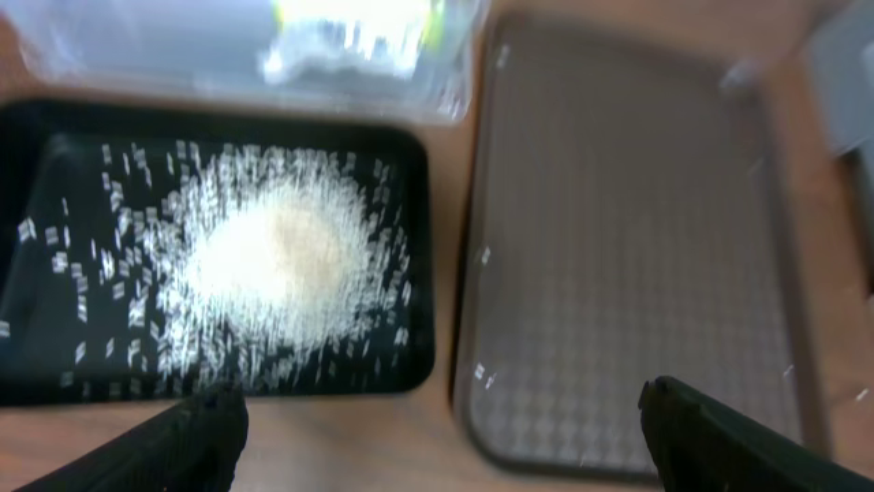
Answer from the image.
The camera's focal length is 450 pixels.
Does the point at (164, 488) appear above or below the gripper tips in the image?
below
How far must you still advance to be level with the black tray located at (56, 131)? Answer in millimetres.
231
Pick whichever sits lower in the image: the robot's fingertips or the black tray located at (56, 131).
the robot's fingertips
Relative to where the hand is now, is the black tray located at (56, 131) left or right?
left
